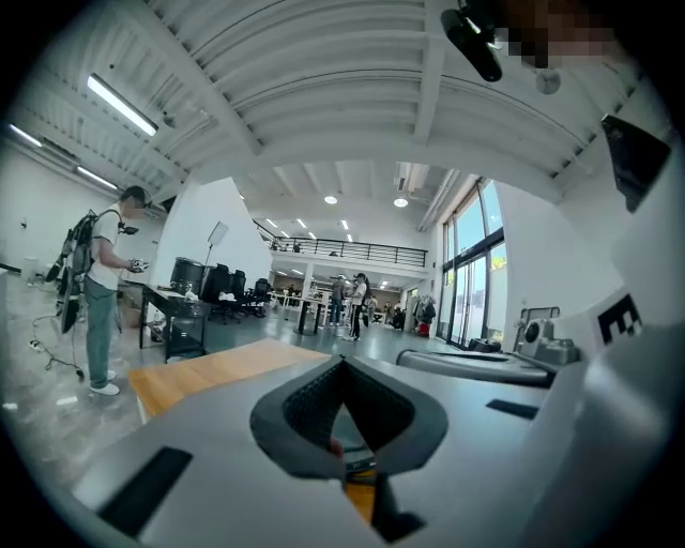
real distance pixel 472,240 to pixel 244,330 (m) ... 6.06
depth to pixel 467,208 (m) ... 4.17
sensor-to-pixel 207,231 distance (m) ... 2.83
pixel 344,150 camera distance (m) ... 1.45
